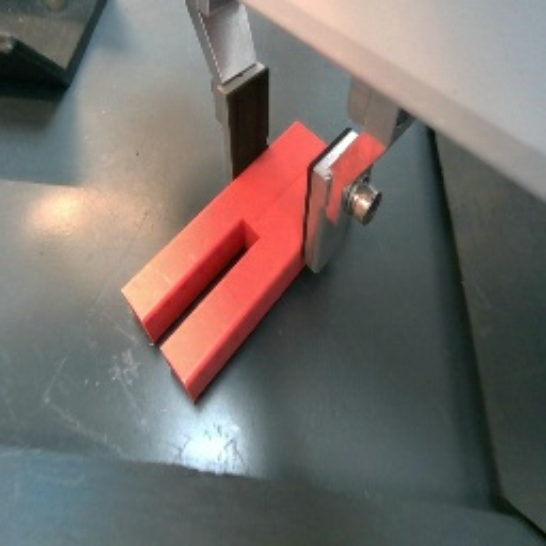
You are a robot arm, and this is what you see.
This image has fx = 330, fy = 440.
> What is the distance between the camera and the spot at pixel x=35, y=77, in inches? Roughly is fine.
Roughly 7 in from the viewpoint.
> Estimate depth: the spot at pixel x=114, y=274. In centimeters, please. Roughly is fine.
15 cm or so.
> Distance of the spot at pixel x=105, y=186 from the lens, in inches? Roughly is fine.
I'd say 6 in.
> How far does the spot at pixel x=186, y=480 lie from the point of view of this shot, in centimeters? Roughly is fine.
I'd say 10 cm.
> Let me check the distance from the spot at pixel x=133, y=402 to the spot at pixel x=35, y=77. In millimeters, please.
Roughly 149 mm in a straight line.
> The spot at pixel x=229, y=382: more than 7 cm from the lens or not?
yes
